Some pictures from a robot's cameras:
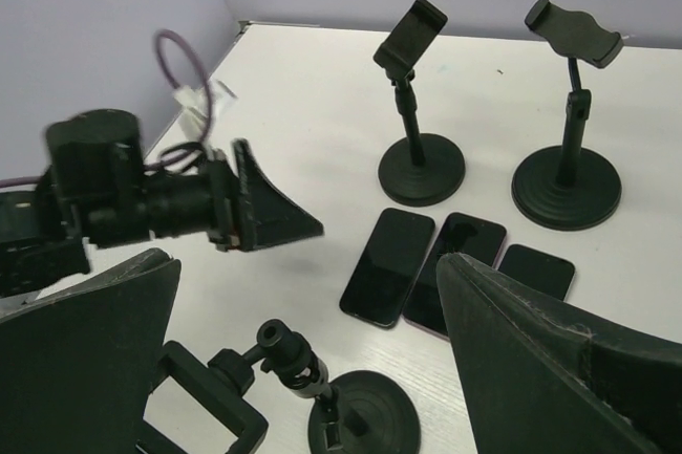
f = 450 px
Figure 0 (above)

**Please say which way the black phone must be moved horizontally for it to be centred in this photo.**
Left.

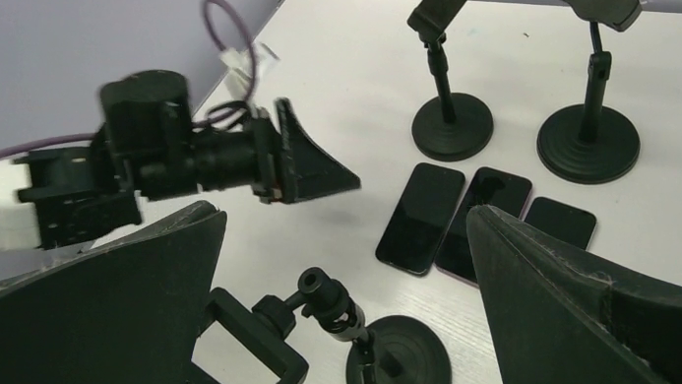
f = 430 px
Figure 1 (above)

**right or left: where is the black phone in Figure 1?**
Right.

